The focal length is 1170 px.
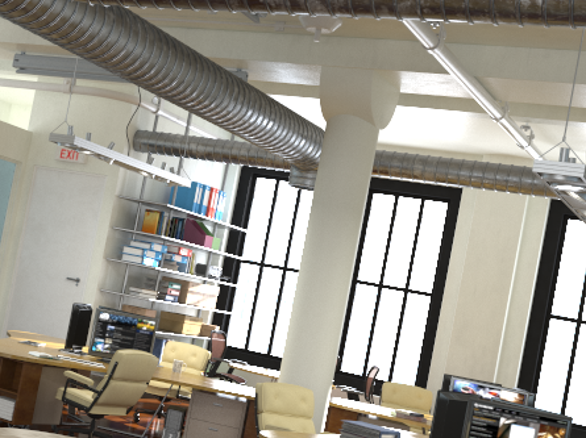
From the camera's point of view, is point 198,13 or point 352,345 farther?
point 352,345

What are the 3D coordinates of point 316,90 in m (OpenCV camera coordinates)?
(0.27, -1.59, 15.10)

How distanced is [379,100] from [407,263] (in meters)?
13.3

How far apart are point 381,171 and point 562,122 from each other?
6.55 feet

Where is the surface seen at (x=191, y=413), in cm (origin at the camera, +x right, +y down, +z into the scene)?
(-104, 204, 1252)

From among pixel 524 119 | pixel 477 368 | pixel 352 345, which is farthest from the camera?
pixel 352 345

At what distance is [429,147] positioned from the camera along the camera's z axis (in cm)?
1875

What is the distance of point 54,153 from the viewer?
1680cm

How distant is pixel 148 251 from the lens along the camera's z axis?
1653cm

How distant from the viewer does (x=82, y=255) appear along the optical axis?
1647cm

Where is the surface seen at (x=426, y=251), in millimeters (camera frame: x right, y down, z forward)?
(2550, 657, 25521)

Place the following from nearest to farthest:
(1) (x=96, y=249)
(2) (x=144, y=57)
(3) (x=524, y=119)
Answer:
(2) (x=144, y=57)
(3) (x=524, y=119)
(1) (x=96, y=249)

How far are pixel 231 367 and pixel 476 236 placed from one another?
13.0 feet

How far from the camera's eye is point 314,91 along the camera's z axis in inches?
595

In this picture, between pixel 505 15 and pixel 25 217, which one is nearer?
pixel 505 15

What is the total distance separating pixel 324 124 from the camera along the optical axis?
18.0 m

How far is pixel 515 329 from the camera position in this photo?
18283 mm

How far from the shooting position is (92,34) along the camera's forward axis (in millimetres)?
8802

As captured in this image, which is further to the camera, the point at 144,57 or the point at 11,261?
the point at 11,261

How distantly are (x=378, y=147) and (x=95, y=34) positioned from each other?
35.2 ft

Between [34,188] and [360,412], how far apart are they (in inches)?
233

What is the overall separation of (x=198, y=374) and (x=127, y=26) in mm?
6137

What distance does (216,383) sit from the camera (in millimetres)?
12956
